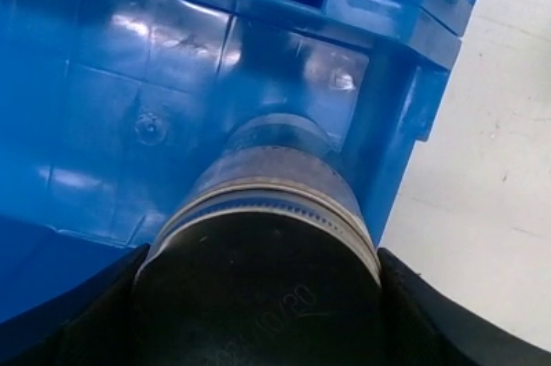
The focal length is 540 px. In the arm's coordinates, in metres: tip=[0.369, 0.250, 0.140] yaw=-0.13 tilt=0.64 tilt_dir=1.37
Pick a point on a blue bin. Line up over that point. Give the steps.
Blue bin: at (68, 26)
Going straight down, the gripper lands at: (264, 259)
Gap right in the picture ≈ -0.089 m
Gap up in the picture ≈ 0.068 m
Picture right, in the arm's axes = (cos(yaw), sin(yaw)) = (cos(-0.13), sin(-0.13)) = (0.992, -0.130)
Picture up, in the arm's axes = (-sin(yaw), cos(yaw)) = (0.130, 0.992)
Move = gap right * picture right + gap up * picture up = -0.089 * (0.992, -0.130) + 0.068 * (0.130, 0.992) = (-0.079, 0.079) m
Target = tip + move = (0.369, 0.250) + (-0.079, 0.079) = (0.290, 0.329) m
Length of the move = sqrt((-0.079)^2 + 0.079^2) = 0.112 m
Already lined up (within 0.02 m)? 0.112 >= 0.02, so no
